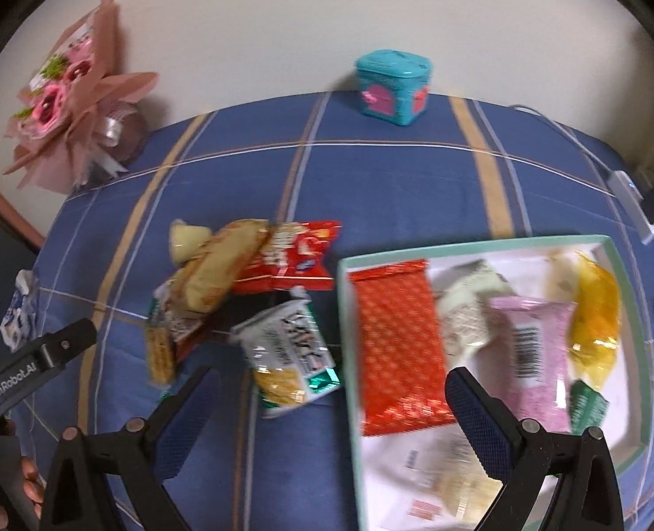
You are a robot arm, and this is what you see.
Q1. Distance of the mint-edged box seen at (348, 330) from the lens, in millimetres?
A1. 173 millimetres

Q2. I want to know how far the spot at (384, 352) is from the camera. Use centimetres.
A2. 16.8 centimetres

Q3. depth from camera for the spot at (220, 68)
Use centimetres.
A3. 34.4 centimetres

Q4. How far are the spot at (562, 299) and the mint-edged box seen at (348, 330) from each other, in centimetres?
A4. 20.1 centimetres

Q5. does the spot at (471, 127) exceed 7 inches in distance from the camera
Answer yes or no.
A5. yes

